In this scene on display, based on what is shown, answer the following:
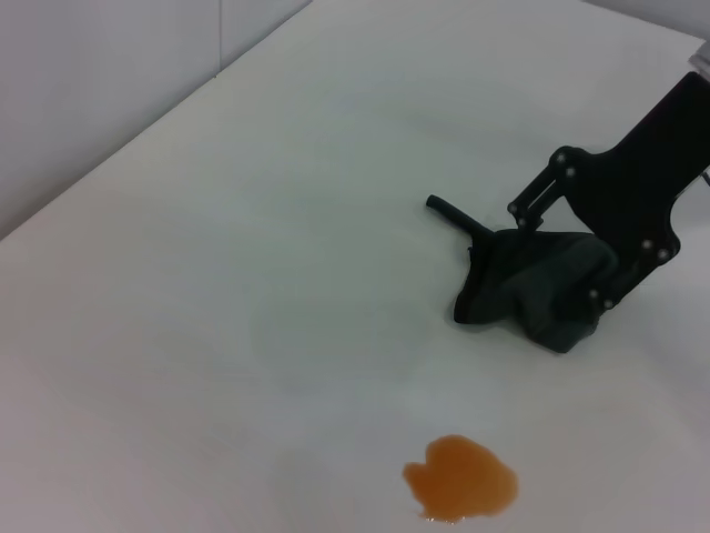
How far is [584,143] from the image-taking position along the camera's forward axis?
57.5cm

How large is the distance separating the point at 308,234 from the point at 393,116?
16.6cm

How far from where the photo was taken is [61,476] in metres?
0.322

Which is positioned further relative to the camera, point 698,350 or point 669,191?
point 698,350

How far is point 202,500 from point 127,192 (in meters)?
0.227

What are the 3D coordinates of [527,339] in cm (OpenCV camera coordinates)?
(11.1, 4.3, 41.9)

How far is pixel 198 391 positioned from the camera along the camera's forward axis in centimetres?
36.3

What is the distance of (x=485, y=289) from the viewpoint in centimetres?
42.0

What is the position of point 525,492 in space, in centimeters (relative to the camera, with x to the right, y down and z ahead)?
(9.1, 11.4, 34.9)

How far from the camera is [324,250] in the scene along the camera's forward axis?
17.66 inches

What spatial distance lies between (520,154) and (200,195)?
26.1 centimetres

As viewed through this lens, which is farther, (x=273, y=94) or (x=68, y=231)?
(x=273, y=94)

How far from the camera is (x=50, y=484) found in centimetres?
31.9

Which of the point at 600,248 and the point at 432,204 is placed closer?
the point at 600,248

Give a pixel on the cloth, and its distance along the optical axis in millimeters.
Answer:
(521, 289), 405 millimeters

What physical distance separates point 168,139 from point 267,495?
288mm

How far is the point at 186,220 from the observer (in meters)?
0.450

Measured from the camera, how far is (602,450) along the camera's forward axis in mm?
373
